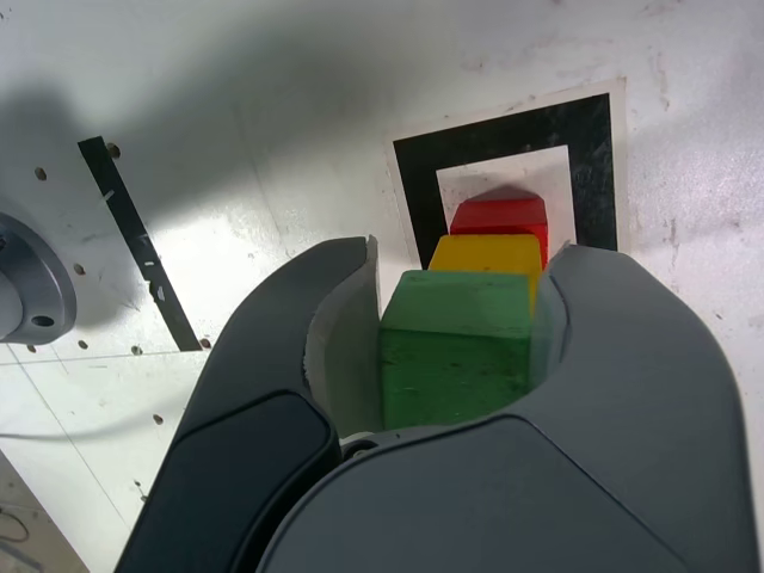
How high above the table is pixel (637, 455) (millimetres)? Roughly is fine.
Its height is 183 mm.
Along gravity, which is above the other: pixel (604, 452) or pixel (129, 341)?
It's pixel (604, 452).
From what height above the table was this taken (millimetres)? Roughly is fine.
It's 231 mm up.
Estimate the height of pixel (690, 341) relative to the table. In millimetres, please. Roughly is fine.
Its height is 161 mm.
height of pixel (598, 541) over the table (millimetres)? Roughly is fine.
Its height is 195 mm.
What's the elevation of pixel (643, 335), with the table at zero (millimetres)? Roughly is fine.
It's 161 mm up.
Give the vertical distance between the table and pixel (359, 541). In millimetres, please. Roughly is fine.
Its height is 199 mm.
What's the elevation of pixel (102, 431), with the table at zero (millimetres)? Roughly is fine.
Its height is 0 mm.
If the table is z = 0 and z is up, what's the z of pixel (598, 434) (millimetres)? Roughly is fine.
Its height is 181 mm.
